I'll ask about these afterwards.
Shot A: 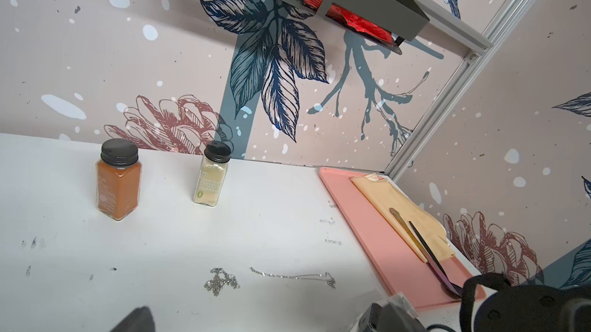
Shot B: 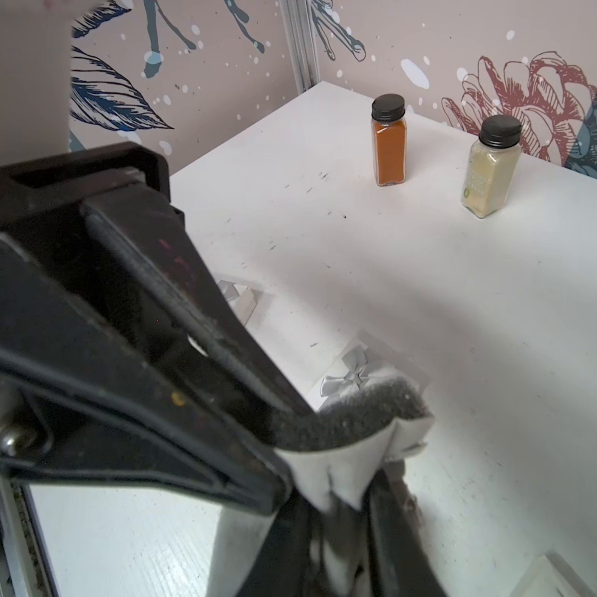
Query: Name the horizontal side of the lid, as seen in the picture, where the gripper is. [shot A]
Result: right
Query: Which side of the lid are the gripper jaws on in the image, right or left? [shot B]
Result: left
